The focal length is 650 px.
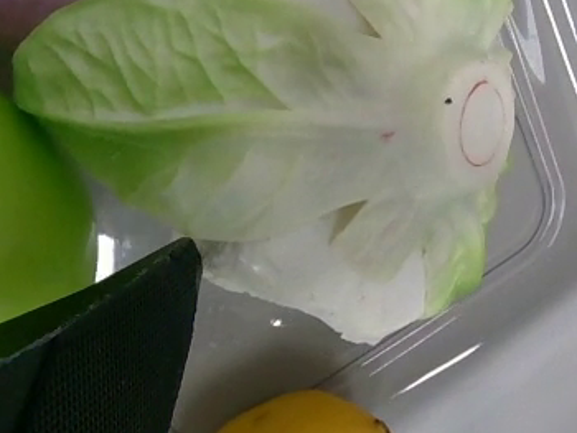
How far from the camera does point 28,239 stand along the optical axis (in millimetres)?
150

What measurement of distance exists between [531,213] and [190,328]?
16.8 cm

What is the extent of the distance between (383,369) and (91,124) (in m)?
0.17

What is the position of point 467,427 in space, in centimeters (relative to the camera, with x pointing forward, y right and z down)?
(26.3, 7.5, 8.9)

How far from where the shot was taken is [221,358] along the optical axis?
0.24 meters

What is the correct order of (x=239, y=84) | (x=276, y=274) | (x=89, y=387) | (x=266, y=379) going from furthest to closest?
(x=266, y=379) > (x=276, y=274) > (x=239, y=84) > (x=89, y=387)

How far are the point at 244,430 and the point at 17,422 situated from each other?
14.9 centimetres

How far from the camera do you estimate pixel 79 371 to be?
10.0 centimetres

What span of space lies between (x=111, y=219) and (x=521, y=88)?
15.6cm

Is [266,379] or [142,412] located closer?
[142,412]

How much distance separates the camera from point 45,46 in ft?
0.50

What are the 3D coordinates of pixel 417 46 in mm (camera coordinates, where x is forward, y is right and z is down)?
(145, 30, -39)

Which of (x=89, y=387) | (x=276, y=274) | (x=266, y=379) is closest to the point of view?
(x=89, y=387)

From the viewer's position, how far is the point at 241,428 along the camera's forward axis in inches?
8.95

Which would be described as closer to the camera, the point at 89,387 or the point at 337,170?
the point at 89,387

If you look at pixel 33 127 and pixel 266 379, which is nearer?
pixel 33 127

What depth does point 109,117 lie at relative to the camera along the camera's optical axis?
0.14 metres

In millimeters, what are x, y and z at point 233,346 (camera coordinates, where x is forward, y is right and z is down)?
(244, -20, 48)

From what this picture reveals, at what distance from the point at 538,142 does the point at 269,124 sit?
15.2 centimetres

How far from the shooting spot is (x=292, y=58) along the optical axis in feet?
0.45

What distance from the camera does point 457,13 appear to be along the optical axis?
14.9cm

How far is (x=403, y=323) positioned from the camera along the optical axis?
185 millimetres

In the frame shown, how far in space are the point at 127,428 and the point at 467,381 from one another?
191mm
